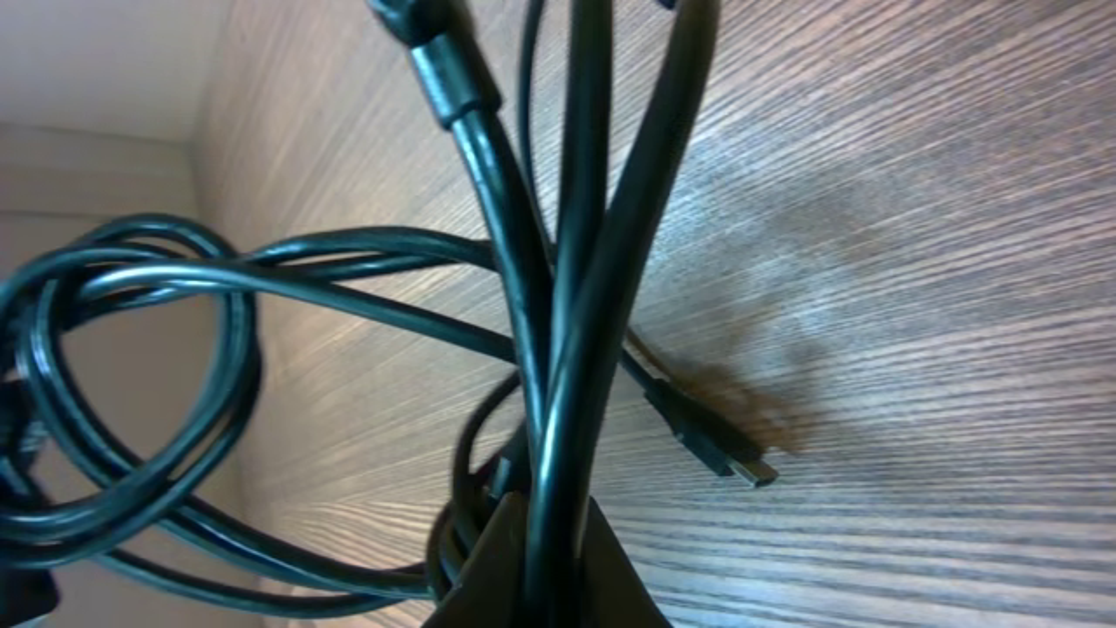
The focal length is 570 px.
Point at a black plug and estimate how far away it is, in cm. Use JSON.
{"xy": [715, 442], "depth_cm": 19.0}
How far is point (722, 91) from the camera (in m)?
0.18
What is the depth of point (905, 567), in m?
0.16
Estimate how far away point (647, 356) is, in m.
0.22
